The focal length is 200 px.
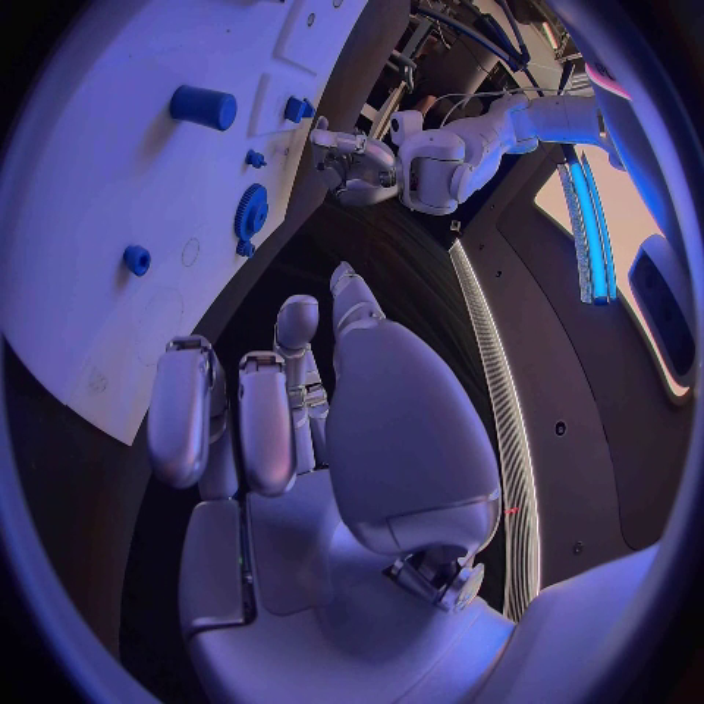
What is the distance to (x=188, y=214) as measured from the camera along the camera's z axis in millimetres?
116

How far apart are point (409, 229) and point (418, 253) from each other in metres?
0.371

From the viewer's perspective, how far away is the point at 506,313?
1.677 meters

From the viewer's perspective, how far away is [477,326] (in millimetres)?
1923

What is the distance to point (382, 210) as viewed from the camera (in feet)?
5.769

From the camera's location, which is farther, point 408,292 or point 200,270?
point 408,292

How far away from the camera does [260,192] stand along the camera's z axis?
0.666ft

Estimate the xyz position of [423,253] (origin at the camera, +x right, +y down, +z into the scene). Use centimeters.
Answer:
(80.7, -82.9, 190.3)

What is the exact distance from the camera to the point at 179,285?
145 mm

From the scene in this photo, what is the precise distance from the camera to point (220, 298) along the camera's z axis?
26.0cm

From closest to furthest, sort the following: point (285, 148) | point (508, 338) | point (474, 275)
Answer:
1. point (285, 148)
2. point (508, 338)
3. point (474, 275)

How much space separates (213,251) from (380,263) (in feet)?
3.929

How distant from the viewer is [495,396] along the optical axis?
4.743ft

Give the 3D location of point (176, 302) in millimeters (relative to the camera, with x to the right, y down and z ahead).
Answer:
(-167, -38, 150)

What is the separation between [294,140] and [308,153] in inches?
4.55

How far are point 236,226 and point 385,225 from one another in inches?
66.48

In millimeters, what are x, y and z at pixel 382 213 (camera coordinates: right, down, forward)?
(341, -1064, 1719)

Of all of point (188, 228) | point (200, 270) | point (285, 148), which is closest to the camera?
point (188, 228)

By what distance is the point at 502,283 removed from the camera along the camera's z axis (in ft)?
5.858

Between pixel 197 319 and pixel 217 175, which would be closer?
pixel 217 175

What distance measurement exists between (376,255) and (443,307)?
2.526 ft

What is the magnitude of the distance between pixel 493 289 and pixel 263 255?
2459mm

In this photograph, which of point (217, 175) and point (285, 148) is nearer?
point (217, 175)
